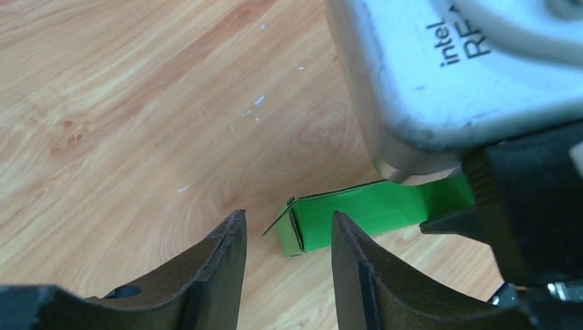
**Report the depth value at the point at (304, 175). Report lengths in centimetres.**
approximately 25.9 cm

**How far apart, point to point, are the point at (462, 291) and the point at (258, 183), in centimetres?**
approximately 16.0 cm

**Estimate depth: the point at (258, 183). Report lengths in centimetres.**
approximately 25.5 cm

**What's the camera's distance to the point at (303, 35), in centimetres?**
approximately 27.4 cm

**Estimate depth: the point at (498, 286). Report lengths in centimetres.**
approximately 26.5 cm

